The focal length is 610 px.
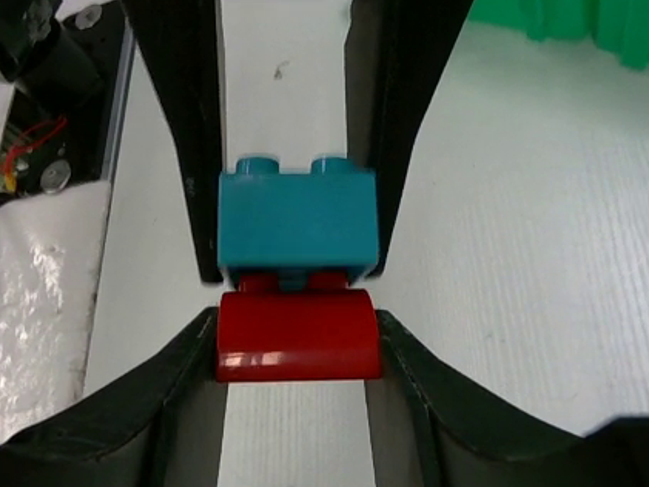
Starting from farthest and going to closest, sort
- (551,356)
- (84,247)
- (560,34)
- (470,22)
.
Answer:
(84,247) → (470,22) → (560,34) → (551,356)

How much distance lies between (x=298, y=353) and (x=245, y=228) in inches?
1.02

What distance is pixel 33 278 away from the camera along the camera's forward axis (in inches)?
17.74

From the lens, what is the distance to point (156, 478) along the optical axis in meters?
0.076

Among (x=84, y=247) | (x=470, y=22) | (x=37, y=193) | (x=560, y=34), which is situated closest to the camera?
(x=560, y=34)

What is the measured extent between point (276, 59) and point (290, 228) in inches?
14.63

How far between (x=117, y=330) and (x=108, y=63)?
0.246 meters

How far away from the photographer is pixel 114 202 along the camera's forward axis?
456 millimetres

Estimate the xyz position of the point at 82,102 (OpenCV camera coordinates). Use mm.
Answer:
(-204, -119, 500)

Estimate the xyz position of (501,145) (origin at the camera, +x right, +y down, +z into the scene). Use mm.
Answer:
(106, -59, 370)

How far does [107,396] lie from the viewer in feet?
0.293

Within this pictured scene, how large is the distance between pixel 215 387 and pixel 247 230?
33 mm

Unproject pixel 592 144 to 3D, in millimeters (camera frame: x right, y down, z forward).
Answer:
(153, -57, 352)

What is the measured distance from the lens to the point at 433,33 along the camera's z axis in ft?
0.384

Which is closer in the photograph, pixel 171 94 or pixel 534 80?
pixel 171 94

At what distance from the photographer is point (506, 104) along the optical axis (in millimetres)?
381

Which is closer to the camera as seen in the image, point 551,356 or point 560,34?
point 551,356

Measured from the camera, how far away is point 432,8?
0.114m

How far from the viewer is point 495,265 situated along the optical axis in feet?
1.119

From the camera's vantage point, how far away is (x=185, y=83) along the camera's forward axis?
11.6 centimetres

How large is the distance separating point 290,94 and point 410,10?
33.7 cm

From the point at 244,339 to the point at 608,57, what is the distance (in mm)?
341

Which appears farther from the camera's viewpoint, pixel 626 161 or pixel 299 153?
pixel 299 153
